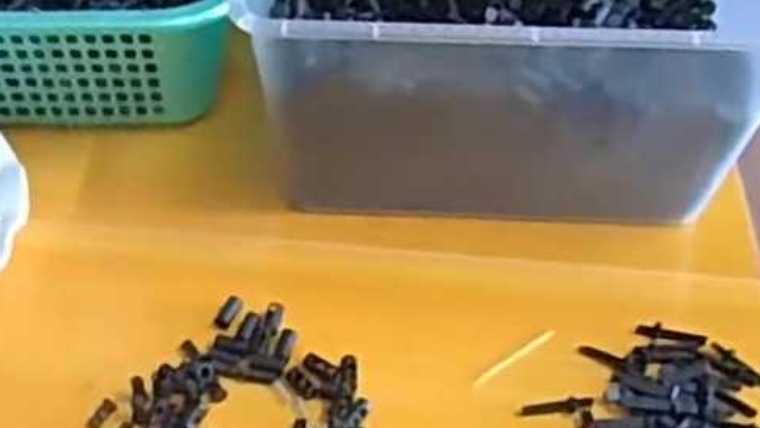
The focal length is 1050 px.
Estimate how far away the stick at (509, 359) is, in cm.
55.1
